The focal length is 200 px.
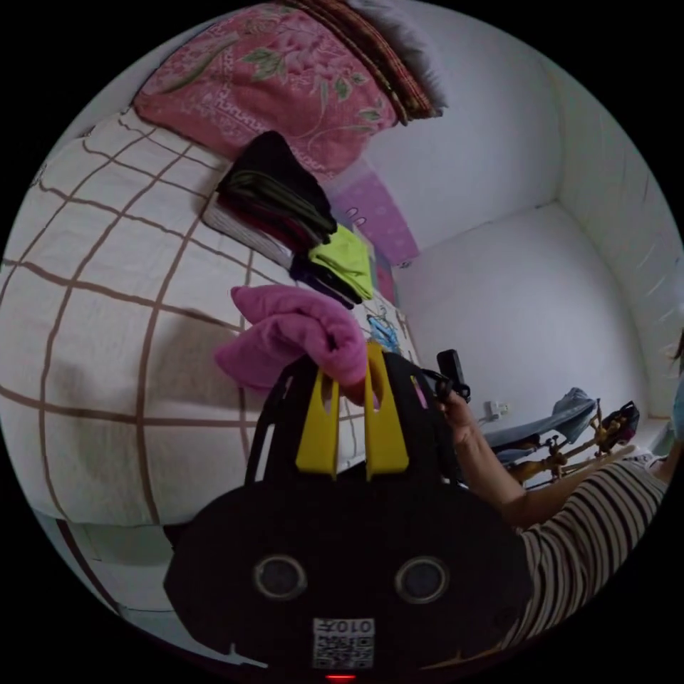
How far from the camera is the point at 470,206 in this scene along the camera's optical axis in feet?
4.801

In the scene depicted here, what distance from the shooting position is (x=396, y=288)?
2.101 meters

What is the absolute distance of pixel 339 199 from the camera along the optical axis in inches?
52.27

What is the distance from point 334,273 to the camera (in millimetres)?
711

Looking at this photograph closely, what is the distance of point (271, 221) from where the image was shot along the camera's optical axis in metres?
0.473

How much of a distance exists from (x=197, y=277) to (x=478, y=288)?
2.150 metres

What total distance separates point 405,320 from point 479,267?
98.3 centimetres

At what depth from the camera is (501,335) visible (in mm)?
1479

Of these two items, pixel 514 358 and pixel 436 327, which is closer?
pixel 514 358

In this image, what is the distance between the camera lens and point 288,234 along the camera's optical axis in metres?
0.531

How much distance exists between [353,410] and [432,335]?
4.772ft

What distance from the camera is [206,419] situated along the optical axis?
0.297 metres

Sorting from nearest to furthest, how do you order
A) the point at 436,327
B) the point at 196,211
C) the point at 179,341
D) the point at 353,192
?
the point at 179,341
the point at 196,211
the point at 353,192
the point at 436,327

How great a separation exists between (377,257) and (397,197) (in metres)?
0.619

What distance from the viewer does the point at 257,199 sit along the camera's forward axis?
39.4cm

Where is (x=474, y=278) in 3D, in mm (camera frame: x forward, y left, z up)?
(1696, -1313, 710)

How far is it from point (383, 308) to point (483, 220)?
1675mm

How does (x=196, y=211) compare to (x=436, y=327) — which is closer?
(x=196, y=211)

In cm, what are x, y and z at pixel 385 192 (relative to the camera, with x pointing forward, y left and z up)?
(130.9, -33.2, 127.9)

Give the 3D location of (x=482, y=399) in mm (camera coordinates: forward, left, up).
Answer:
(1475, -1208, -439)

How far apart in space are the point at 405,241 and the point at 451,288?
68.7 centimetres

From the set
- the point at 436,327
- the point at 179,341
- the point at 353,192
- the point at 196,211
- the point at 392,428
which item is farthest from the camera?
the point at 436,327
